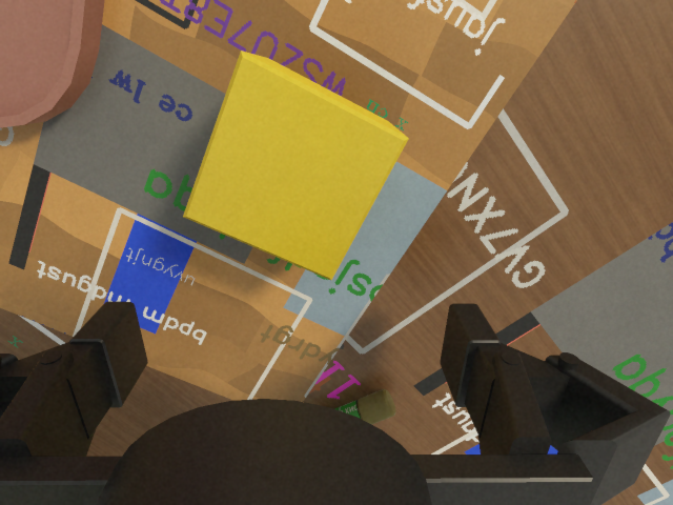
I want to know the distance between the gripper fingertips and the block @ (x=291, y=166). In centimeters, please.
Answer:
5.8
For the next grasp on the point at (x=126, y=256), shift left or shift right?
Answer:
left
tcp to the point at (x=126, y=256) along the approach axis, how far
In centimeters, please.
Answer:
3.4
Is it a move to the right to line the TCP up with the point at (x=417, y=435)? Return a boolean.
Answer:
true
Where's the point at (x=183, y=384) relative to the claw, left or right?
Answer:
left
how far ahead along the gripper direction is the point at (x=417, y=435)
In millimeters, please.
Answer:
30
